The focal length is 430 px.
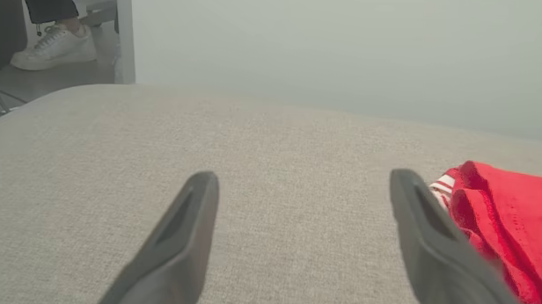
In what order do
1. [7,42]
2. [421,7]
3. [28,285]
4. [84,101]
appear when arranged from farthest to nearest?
[7,42] > [421,7] > [84,101] > [28,285]

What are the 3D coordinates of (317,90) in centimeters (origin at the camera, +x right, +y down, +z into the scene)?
(8.7, -11.3, 79.5)

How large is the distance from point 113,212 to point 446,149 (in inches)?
12.72

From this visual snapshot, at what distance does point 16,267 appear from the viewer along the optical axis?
26.9 cm

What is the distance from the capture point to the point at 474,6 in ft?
2.253

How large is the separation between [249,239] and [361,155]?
0.165 meters

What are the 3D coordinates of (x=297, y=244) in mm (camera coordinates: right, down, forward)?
(19, 64, 294)

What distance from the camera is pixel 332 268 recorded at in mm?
276

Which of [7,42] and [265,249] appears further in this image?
[7,42]

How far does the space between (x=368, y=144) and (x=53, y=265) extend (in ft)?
0.965

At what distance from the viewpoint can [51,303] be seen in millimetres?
248

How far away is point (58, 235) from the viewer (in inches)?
11.52

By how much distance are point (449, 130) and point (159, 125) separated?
1.065ft

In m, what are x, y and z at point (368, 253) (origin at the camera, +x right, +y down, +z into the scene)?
(0.066, 0.070, 0.289)

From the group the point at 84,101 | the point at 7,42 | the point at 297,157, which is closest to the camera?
the point at 297,157

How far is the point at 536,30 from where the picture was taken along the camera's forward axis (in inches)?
27.05

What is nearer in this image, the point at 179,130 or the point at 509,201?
the point at 509,201

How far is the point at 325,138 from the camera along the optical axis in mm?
441

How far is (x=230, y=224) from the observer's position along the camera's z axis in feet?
1.011

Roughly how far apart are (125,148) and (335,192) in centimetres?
19.2

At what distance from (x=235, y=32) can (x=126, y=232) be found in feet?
1.777

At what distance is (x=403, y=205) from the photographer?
92 millimetres

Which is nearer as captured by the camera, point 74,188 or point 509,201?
point 509,201
